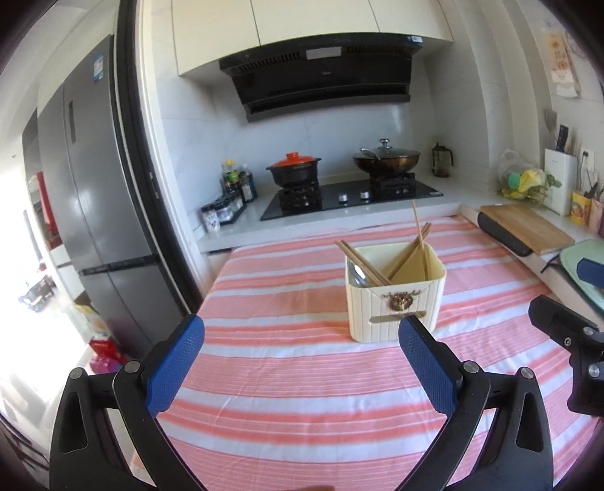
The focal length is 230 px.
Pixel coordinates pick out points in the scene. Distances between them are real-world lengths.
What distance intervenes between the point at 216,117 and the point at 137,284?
0.99m

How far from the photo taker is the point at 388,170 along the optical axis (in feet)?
2.90

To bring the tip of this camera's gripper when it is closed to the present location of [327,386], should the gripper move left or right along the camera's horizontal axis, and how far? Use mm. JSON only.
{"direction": "right", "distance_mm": 43}

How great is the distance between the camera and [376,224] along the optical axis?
30.55 inches

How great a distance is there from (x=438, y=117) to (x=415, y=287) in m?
1.24

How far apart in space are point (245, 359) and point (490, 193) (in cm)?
109.2

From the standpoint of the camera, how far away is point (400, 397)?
267mm

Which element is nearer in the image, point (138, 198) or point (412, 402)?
point (412, 402)

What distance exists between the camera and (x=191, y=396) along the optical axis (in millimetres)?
319

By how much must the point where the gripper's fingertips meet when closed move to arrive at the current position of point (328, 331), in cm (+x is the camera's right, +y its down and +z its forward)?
(5.4, 11.8, 28.8)

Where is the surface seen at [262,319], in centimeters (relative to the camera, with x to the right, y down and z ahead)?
(-8.1, 14.8, 47.9)

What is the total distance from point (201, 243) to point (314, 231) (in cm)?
43.5

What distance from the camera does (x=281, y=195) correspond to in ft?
3.32

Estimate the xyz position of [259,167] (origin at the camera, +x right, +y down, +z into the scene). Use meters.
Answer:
(-0.231, -0.473, 1.261)

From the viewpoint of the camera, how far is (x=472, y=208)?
0.65 meters

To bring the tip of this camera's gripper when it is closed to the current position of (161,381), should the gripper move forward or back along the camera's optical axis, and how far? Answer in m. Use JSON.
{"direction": "back", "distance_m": 0.065}

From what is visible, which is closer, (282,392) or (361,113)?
(282,392)

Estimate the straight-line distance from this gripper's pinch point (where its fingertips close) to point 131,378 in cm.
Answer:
9.5

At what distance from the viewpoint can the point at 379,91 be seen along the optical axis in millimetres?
958

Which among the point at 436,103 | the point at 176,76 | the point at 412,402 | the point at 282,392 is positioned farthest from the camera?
the point at 436,103

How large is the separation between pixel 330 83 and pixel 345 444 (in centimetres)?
127.2

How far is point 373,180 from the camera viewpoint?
103.1cm

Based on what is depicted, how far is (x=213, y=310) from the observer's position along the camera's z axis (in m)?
0.54

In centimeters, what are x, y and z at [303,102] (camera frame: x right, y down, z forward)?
(1.7, -74.6, 101.8)

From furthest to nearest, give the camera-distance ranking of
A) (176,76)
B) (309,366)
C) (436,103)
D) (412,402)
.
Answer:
(436,103), (176,76), (309,366), (412,402)

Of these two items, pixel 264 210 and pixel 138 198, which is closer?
pixel 138 198

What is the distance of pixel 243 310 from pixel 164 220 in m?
0.48
